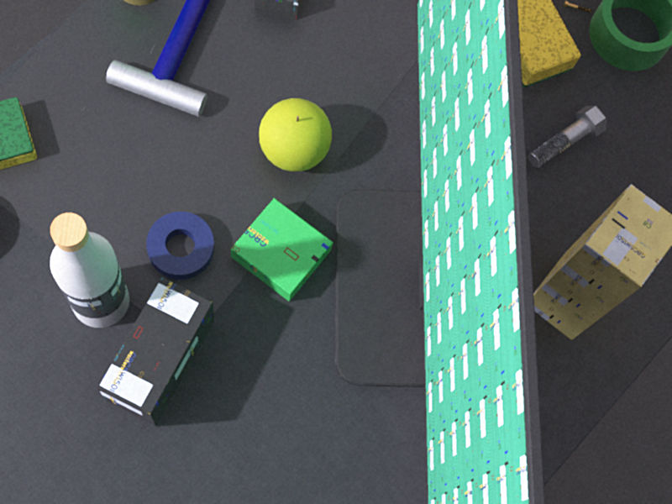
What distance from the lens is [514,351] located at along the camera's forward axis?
0.70m

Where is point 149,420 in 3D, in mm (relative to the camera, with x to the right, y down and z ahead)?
(-188, 169, 1074)

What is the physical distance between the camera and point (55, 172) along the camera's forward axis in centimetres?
117.1

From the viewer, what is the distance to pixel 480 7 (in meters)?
0.84

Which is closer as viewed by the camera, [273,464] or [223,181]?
[273,464]

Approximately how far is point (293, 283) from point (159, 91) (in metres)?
0.27

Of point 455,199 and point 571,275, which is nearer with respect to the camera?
point 455,199

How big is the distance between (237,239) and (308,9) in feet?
0.98

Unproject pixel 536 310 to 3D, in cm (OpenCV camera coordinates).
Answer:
(21.9, 6.4, 116.6)

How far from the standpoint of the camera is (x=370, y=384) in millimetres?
1121

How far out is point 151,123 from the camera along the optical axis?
1.20 meters

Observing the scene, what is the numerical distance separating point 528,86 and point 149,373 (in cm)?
55.8

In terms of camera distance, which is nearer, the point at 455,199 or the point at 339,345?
the point at 455,199

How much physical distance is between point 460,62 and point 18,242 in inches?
20.66

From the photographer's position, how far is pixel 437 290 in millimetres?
994

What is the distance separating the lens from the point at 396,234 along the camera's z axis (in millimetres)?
1174

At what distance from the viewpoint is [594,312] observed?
3.517 feet
